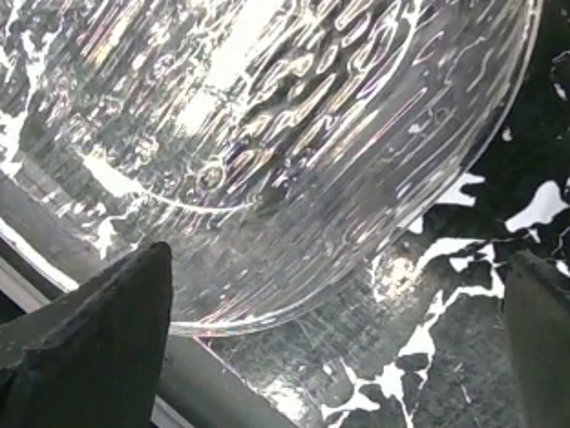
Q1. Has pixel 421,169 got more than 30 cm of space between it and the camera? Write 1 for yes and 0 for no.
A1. 0

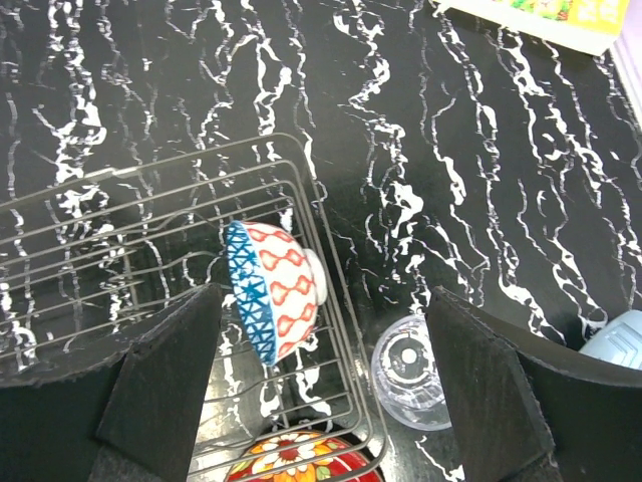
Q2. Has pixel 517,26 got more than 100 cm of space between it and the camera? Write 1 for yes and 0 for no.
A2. 0

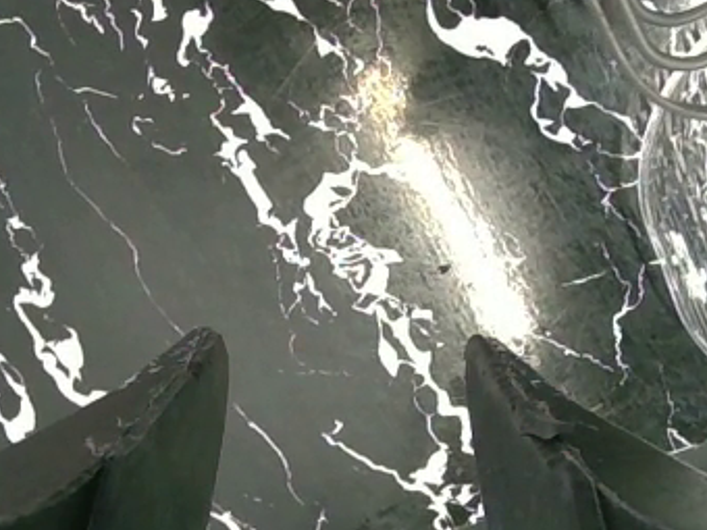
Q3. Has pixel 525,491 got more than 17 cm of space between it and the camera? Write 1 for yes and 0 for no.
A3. 0

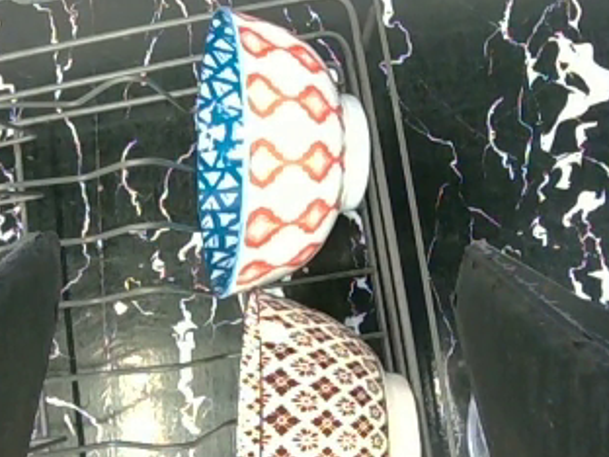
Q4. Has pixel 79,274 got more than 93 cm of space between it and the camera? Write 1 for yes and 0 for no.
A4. 0

